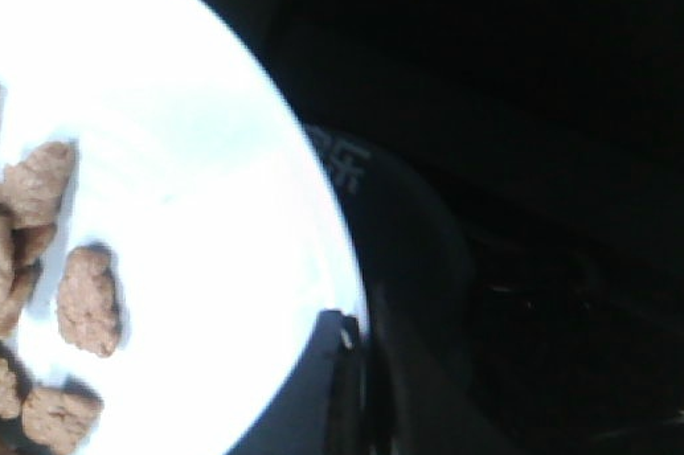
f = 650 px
Compared with the plate at (199, 181), which side is the meat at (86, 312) on in the image, left or right?
Options: right | left
-> left
To put the plate at (199, 181) at the meat, which way in the frame must it move? Answer with up or down.
Options: down | up
-> down
